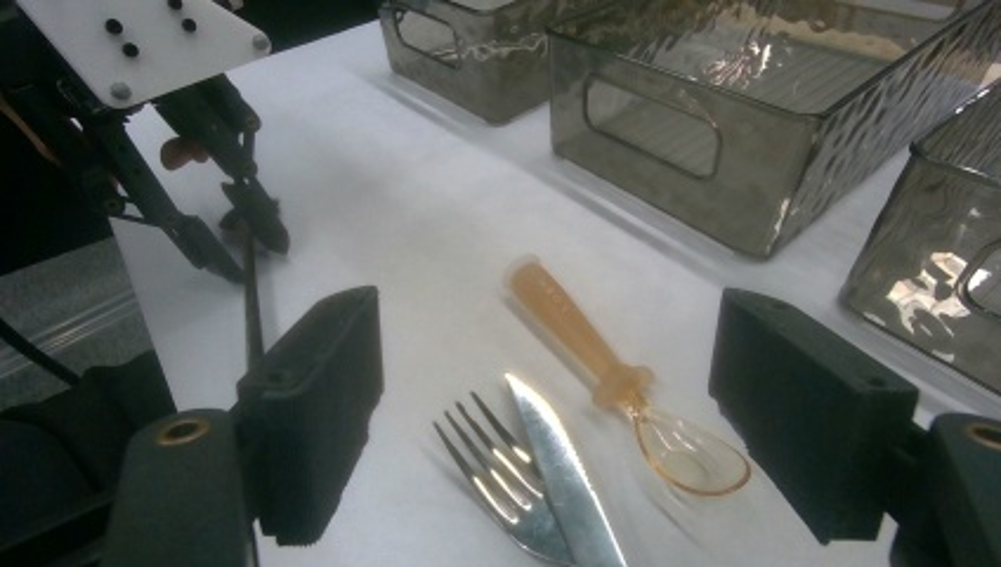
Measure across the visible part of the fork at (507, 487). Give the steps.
Real size ≈ 2.1 cm
Endpoints: (481, 504), (533, 471)
Size in the image = √((533 − 481)² + (504 − 471)²) = 62 px
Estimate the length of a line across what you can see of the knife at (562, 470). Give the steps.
Real size ≈ 1.4 cm
Endpoints: (543, 479), (580, 463)
Size in the image = √((580 − 543)² + (479 − 463)²) = 40 px
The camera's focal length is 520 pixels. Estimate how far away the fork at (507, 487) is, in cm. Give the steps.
Depth = focal length × real size ÷ size in the image = 520 × 2.1 ÷ 62 = 17.6 cm
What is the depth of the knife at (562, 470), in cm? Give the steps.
Depth = focal length × real size ÷ size in the image = 520 × 1.4 ÷ 40 = 18.2 cm
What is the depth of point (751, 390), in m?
0.09
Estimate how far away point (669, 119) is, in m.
0.28
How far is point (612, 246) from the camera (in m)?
0.26
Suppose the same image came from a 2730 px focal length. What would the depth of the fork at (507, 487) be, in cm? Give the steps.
Depth = focal length × real size ÷ size in the image = 2730 × 2.1 ÷ 62 = 92.5 cm
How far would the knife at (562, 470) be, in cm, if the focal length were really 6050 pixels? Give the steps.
Depth = focal length × real size ÷ size in the image = 6050 × 1.4 ÷ 40 = 211.8 cm
